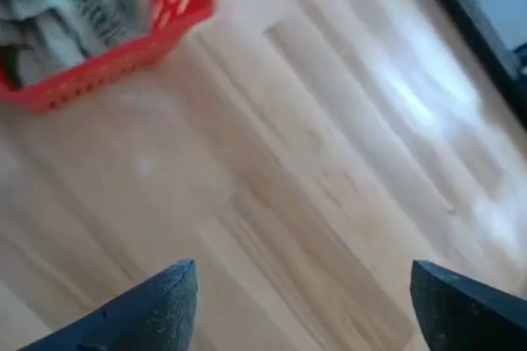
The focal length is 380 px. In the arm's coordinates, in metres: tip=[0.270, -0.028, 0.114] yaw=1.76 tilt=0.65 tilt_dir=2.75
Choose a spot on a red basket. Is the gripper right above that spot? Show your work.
Red basket: pixel (75, 85)
Spot straight below the gripper: (208, 273)
Gap right in the image ≈ -0.076 m
Gap up in the image ≈ 0.092 m
Image right, in the arm's axes = (cos(yaw), sin(yaw)) = (cos(1.76), sin(1.76)) = (-0.188, 0.982)
Image up, in the arm's axes = (-sin(yaw), cos(yaw)) = (-0.982, -0.188)
Move = gap right * image right + gap up * image up = -0.076 * (-0.188, 0.982) + 0.092 * (-0.982, -0.188) = (-0.076, -0.092) m
Target = tip + move = (0.270, -0.028) + (-0.076, -0.092) = (0.194, -0.120) m
Distance to move = sqrt((-0.076)^2 + (-0.092)^2) = 0.119 m
Lined up (within 0.02 m)? 0.119 >= 0.02, so no
